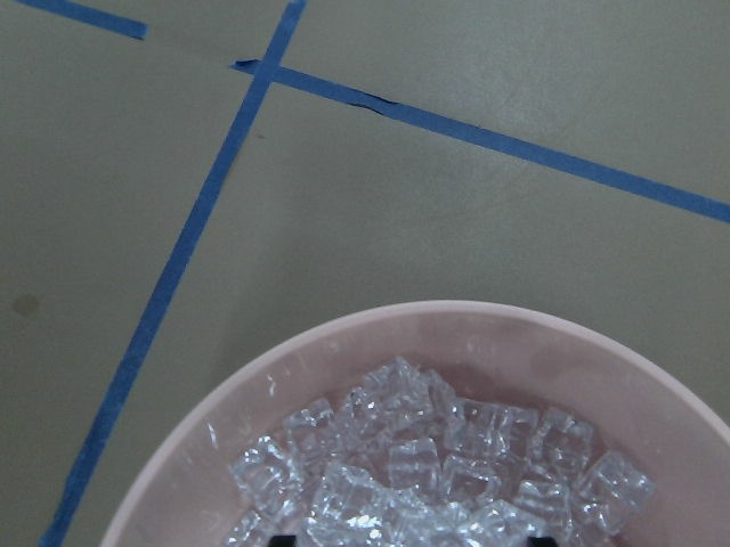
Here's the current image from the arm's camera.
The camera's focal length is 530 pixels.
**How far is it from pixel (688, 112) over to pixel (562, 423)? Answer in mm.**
Around 198 millimetres

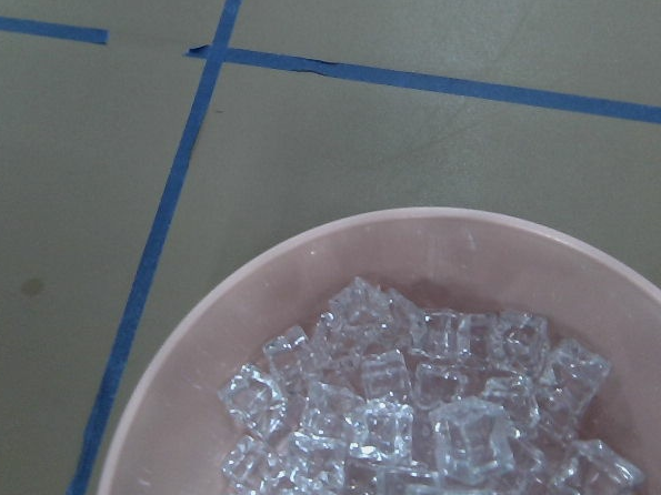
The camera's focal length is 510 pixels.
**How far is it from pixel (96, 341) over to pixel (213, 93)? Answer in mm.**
Around 153 millimetres

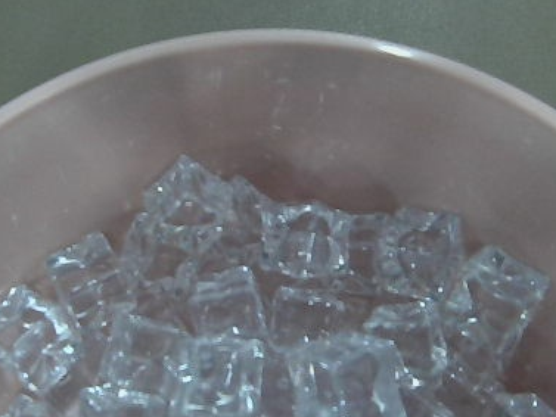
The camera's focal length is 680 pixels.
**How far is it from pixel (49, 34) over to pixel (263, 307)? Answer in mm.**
Around 138 millimetres

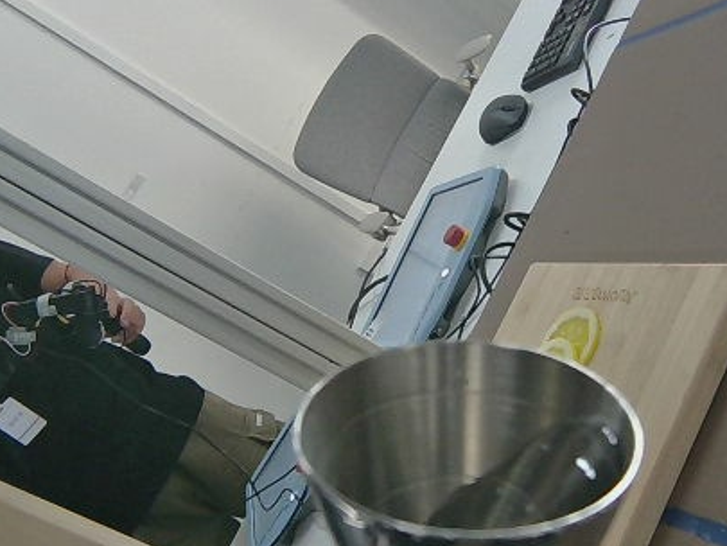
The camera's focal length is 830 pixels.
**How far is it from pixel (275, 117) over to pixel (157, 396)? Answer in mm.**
Around 1165 millimetres

